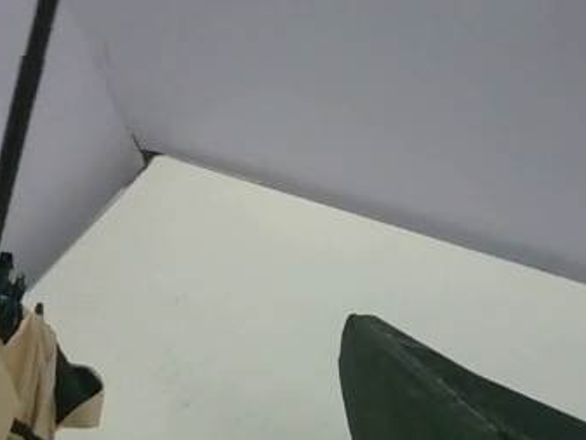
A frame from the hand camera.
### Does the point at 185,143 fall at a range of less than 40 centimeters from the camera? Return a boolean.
False

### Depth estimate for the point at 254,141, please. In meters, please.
0.895 meters.

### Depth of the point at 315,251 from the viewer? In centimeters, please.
84.1 centimeters.

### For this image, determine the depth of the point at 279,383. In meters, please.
0.727 meters.

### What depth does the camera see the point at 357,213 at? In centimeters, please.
87.0 centimeters.

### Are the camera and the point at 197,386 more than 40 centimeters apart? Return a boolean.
True

